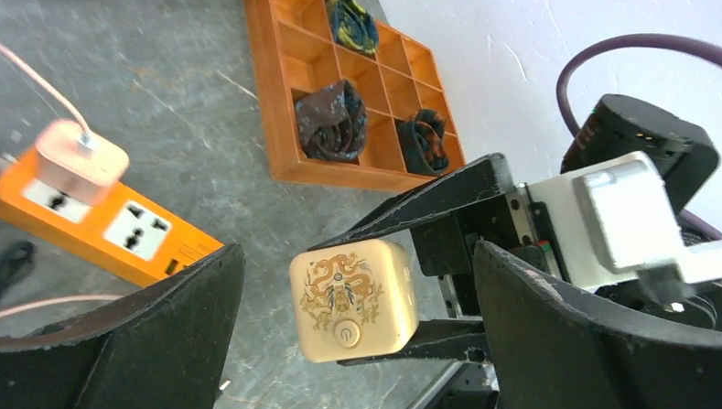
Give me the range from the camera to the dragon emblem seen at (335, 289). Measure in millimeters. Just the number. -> 198
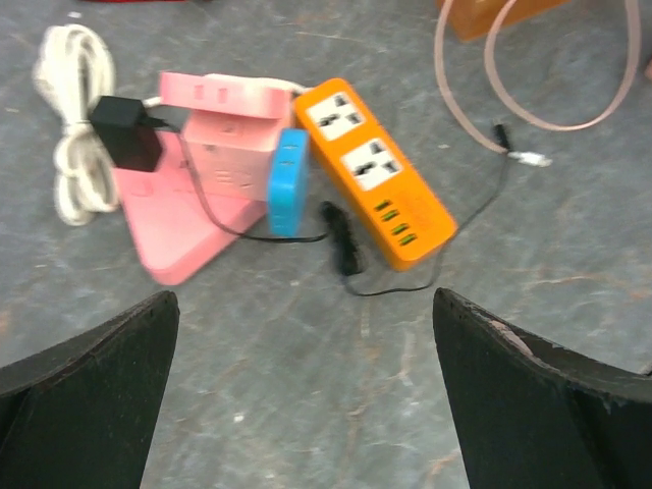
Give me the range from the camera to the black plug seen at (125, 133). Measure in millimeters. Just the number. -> 286
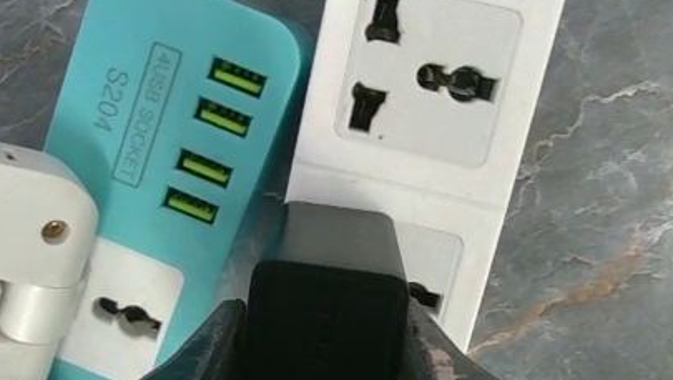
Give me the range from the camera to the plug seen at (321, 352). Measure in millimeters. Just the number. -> 118
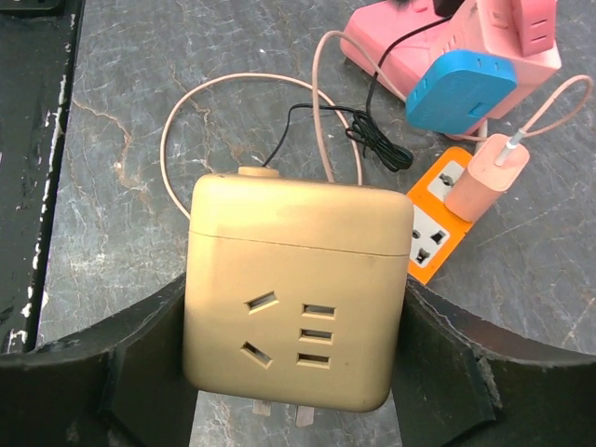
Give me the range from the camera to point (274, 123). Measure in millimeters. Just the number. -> 334
